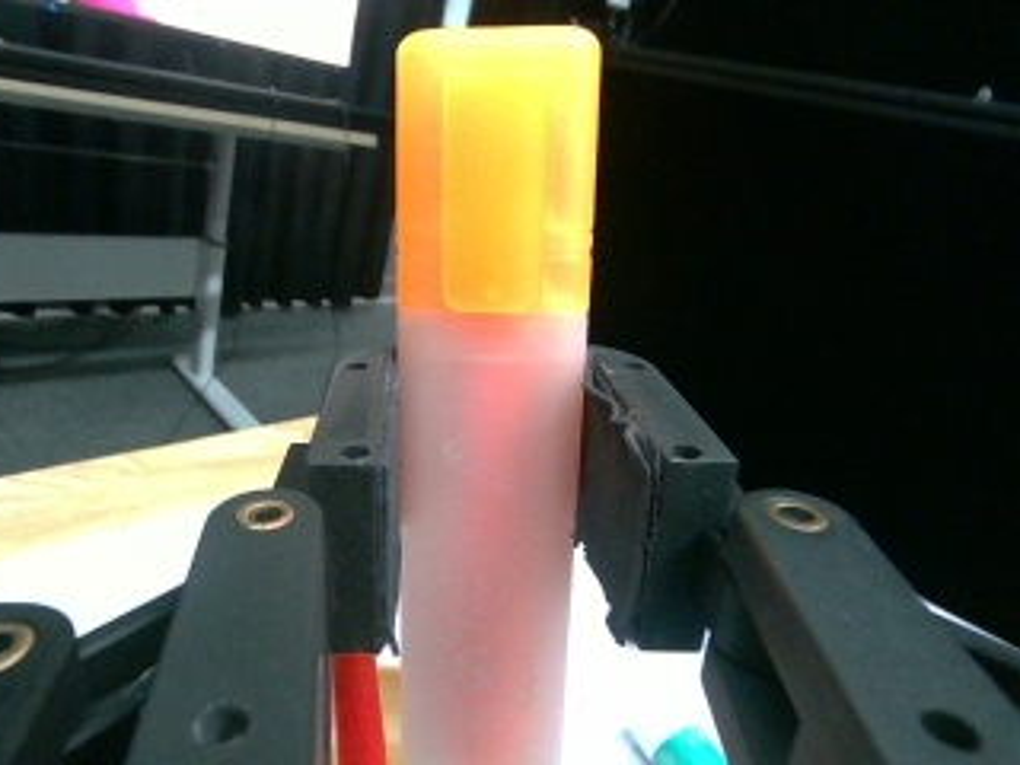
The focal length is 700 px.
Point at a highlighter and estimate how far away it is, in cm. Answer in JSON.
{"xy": [495, 84], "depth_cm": 7.3}
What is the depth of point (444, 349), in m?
0.080
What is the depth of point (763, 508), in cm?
7.1
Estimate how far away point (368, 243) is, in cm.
259.6
